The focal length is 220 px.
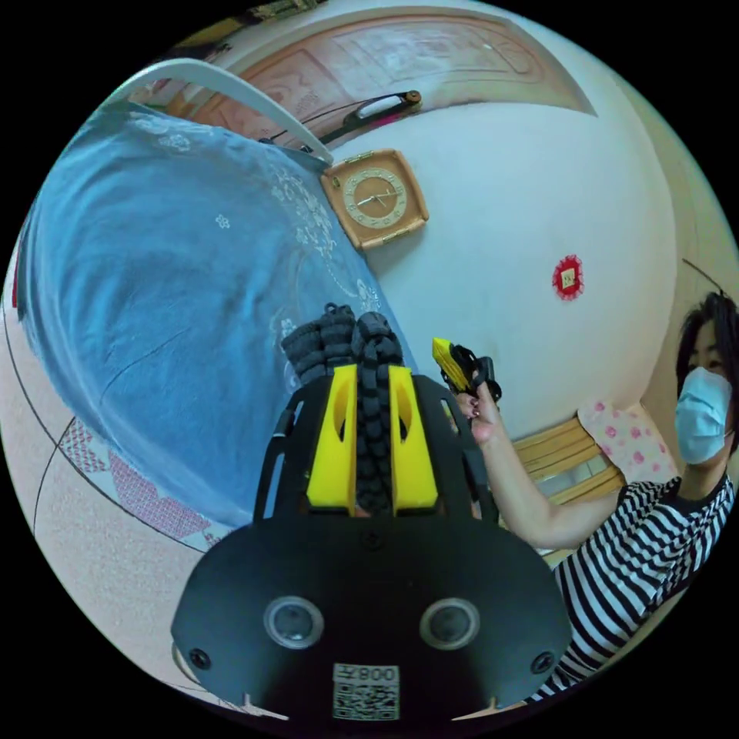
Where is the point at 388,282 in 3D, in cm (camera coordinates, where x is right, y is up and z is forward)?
(9.0, 57.9, 125.4)

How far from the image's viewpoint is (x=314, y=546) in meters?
0.04

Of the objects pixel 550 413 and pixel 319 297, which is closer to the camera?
pixel 319 297

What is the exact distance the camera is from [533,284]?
1131 millimetres

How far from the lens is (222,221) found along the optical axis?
9.10 inches

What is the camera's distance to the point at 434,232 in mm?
1044

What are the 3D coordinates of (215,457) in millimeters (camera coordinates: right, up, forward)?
(-163, -83, 178)

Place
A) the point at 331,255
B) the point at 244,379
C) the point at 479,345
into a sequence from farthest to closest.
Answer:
1. the point at 479,345
2. the point at 331,255
3. the point at 244,379

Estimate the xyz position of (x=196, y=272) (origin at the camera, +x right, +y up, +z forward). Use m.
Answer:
(-0.211, 0.125, 0.187)

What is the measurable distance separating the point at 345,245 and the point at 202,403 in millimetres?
900

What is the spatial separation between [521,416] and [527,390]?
34.5 centimetres

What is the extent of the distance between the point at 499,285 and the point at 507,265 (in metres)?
0.15

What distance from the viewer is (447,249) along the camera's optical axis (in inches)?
43.15

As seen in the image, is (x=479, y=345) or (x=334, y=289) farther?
(x=479, y=345)

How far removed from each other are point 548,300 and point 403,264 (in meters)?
1.06

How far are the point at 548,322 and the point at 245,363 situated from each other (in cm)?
182.3

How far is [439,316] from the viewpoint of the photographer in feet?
4.45

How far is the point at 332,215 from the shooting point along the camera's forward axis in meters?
0.81

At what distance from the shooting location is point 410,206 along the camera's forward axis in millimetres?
925

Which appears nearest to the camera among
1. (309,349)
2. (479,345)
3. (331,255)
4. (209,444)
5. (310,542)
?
(310,542)

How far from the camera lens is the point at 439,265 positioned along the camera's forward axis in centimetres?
116.2

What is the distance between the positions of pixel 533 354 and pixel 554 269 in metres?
0.67

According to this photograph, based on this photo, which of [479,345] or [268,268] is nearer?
[268,268]
